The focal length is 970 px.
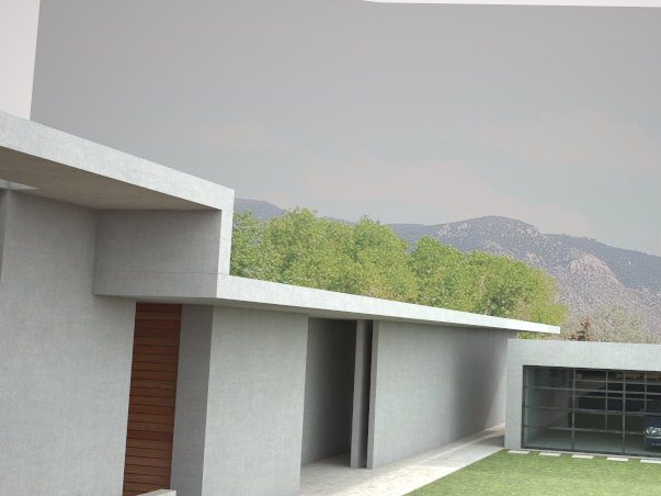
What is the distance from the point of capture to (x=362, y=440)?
65.6 feet

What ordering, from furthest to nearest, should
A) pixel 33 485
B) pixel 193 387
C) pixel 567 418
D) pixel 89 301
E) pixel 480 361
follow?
1. pixel 480 361
2. pixel 567 418
3. pixel 193 387
4. pixel 89 301
5. pixel 33 485

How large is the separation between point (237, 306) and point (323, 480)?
548 centimetres

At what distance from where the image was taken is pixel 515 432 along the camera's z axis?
2445 cm

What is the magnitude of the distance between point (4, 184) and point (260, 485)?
7010 millimetres

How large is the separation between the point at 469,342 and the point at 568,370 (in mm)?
3709

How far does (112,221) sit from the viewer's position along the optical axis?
35.3ft

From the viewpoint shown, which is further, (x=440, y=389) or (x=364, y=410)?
(x=440, y=389)

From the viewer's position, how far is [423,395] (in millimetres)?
22941

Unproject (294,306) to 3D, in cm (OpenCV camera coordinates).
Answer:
(-45, 75, 1245)

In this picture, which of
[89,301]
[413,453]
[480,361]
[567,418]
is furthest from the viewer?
[480,361]

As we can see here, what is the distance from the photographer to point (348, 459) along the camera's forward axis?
69.2 ft

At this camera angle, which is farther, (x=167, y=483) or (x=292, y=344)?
(x=292, y=344)

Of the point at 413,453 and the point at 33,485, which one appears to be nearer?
the point at 33,485

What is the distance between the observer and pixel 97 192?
944 centimetres

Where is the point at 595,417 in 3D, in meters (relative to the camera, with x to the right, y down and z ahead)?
(6.65, 4.26, 23.90)

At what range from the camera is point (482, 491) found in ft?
56.3

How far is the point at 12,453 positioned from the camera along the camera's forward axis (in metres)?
9.65

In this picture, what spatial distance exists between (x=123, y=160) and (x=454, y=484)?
37.2 ft

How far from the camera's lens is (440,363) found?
24.3 m

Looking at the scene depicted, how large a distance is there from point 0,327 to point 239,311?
16.1ft

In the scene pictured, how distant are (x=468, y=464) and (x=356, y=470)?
2.90 m

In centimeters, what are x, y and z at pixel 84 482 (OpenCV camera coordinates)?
(-261, 250, 1072)
